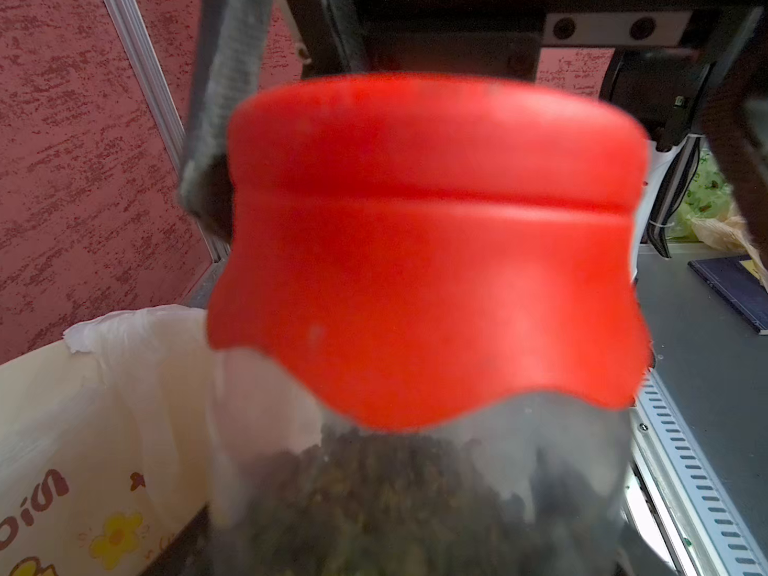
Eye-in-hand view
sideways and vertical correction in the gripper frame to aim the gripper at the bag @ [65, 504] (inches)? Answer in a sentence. In the end effector's frame, pointing the fingers straight at the bag @ [65, 504] calls for a shift of 9.3 inches to the left and 6.4 inches down.
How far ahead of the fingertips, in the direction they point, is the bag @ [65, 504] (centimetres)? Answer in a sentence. To be level with the bag @ [65, 504], the gripper must still advance 8.7 centimetres.
